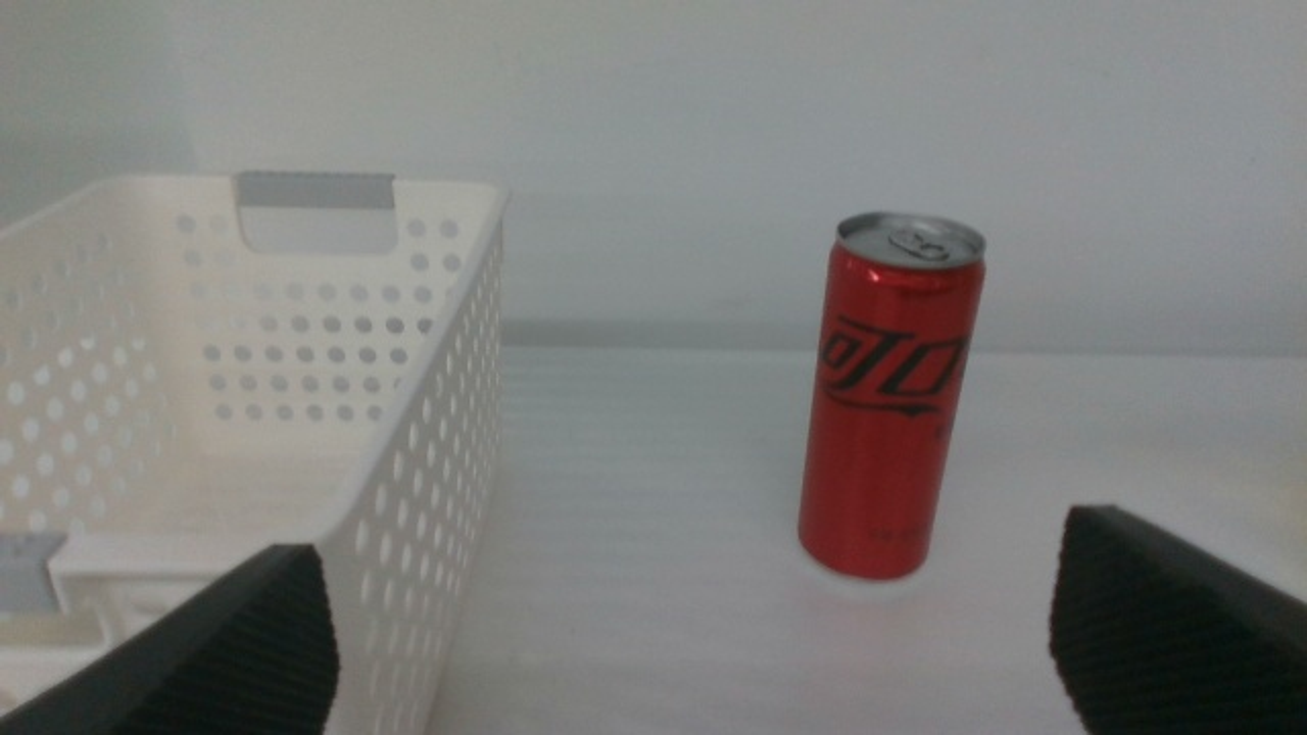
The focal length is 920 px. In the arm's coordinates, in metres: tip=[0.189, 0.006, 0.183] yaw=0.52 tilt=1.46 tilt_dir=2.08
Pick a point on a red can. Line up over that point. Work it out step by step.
Red can: at (889, 399)
Spot straight below the gripper: below the picture
Offset right in the picture: about 0.088 m
Offset up in the picture: about 0.202 m
Picture right, in the arm's axes = (cos(yaw), sin(yaw)) = (cos(0.52), sin(0.52)) = (0.868, 0.497)
Picture up, in the arm's axes = (-sin(yaw), cos(yaw)) = (-0.497, 0.868)
Move = offset right * picture right + offset up * picture up = 0.088 * (0.868, 0.497) + 0.202 * (-0.497, 0.868) = (-0.024, 0.219) m
New position = tip + move = (0.189, 0.006) + (-0.024, 0.219) = (0.165, 0.225) m
Distance to move = sqrt((-0.024)^2 + 0.219^2) = 0.220 m
Lined up already (within 0.02 m)? 0.220 >= 0.02, so no
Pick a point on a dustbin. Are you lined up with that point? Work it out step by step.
Dustbin: at (266, 409)
Spot straight below the gripper: below the picture
Offset right in the picture: about -0.186 m
Offset up in the picture: about 0.306 m
Picture right, in the arm's axes = (cos(yaw), sin(yaw)) = (cos(0.52), sin(0.52)) = (0.868, 0.497)
Picture up, in the arm's axes = (-sin(yaw), cos(yaw)) = (-0.497, 0.868)
Move = offset right * picture right + offset up * picture up = -0.186 * (0.868, 0.497) + 0.306 * (-0.497, 0.868) = (-0.314, 0.173) m
New position = tip + move = (0.189, 0.006) + (-0.314, 0.173) = (-0.125, 0.179) m
Distance to move = sqrt((-0.314)^2 + 0.173^2) = 0.359 m
Lined up (within 0.02 m)? 0.359 >= 0.02, so no
